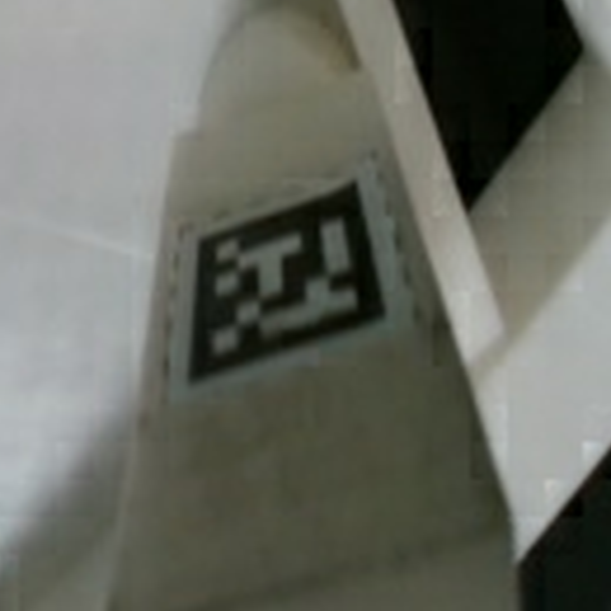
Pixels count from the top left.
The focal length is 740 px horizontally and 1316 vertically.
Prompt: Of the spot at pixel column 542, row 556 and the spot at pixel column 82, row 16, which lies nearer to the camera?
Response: the spot at pixel column 82, row 16

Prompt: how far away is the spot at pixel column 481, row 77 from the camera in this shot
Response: ~5.4 inches

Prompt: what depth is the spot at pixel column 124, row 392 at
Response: ~5.9 inches

